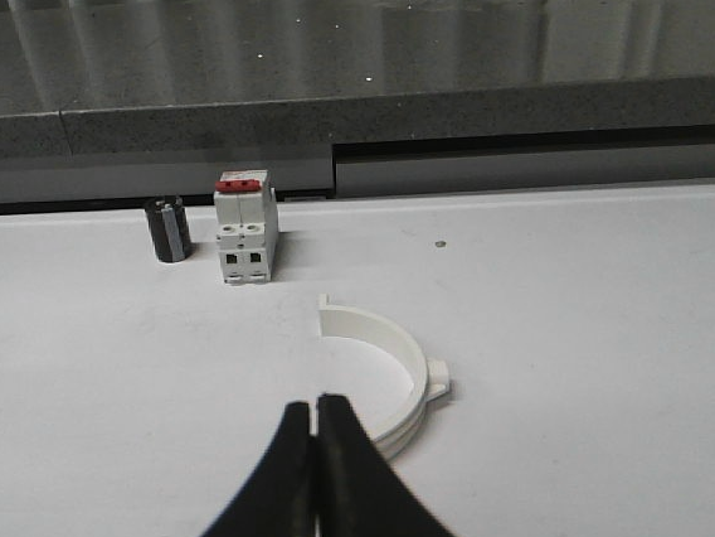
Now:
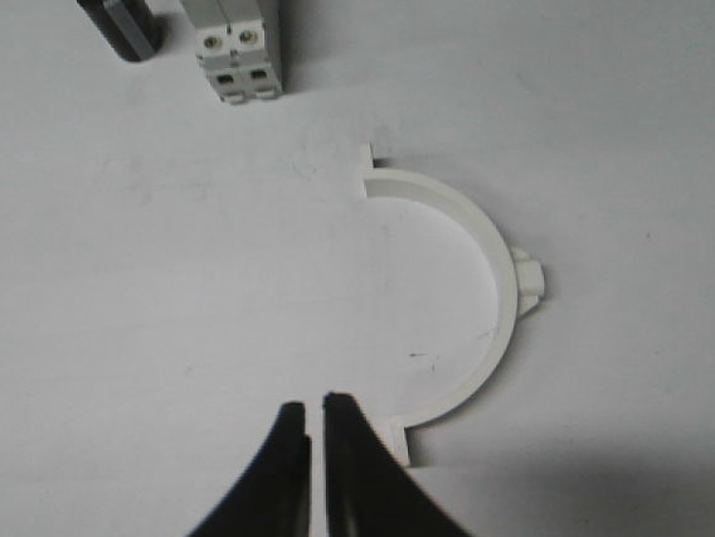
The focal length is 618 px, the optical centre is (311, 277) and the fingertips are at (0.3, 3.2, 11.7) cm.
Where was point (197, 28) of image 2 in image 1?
[220, 223]
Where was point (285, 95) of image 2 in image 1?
[271, 282]
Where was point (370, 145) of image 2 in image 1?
[327, 295]
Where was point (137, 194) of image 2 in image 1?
[144, 327]
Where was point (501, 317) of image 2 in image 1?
[412, 394]
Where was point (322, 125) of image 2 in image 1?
[295, 297]
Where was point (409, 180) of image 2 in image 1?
[354, 312]
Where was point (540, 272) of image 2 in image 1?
[446, 368]
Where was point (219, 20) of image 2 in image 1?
[236, 220]
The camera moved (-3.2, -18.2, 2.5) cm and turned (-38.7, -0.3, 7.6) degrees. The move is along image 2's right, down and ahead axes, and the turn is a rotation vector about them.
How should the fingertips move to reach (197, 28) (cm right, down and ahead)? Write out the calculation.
In image 1: (220, 223)
Lens distortion: small
With the camera's turn undone = (220, 223) rotated by (38.7, 0.3, -7.6) degrees = (147, -290)
Disparity in y = -290 − 28 = -318 px
Pixels from centre = -290 − 277 = -567 px
Depth = (focal length × move down − pixels from centre × move ahead) / disparity = (618 × (-18.2) − (-567) × 2.5) / (-318) = (-11247.6 − (-1417.5)) / (-318) = -9830.1 / (-318) = 30.9 cm
Right of the camera = (x − centre x) × depth / focal length = (197 − 311) × 30.9 / 618 = -5.7 cm
Down from the camera = (y − centre y) × depth / focal length = (28 − 277) × 30.9 / 618 = -12.4 cm
Offset = (right, down, depth) − fingertips = (-5.7, -12.4, 30.9) − (0.3, 3.2, 11.7) = (-6.0, -15.6, 19.2) cm
Between the fingers? no
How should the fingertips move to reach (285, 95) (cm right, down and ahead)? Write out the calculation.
In image 1: (271, 282)
Lens distortion: small
With the camera's turn undone = (271, 282) rotated by (38.7, 0.3, -7.6) degrees = (232, -201)
Disparity in y = -201 − 95 = -296 px
Pixels from centre = -201 − 277 = -478 px
Depth = (focal length × move down − pixels from centre × move ahead) / disparity = (618 × (-18.2) − (-478) × 2.5) / (-296) = (-11247.6 − (-1195)) / (-296) = -10052.6 / (-296) = 34.0 cm
Right of the camera = (x − centre x) × depth / focal length = (285 − 311) × 34.0 / 618 = -1.4 cm
Down from the camera = (y − centre y) × depth / focal length = (95 − 277) × 34.0 / 618 = -10.0 cm
Offset = (right, down, depth) − fingertips = (-1.4, -10.0, 34.0) − (0.3, 3.2, 11.7) = (-1.7, -13.2, 22.3) cm
Between the fingers? no
